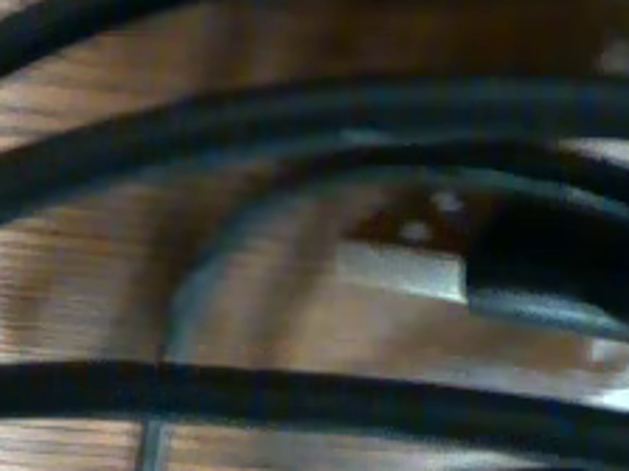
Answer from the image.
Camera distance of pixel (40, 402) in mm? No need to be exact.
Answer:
80
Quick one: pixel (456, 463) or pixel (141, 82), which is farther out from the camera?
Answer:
pixel (456, 463)
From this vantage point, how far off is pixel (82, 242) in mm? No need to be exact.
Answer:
95
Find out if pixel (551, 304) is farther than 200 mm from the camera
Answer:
No.
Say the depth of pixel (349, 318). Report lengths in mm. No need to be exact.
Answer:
101
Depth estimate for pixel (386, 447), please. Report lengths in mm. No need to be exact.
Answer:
114
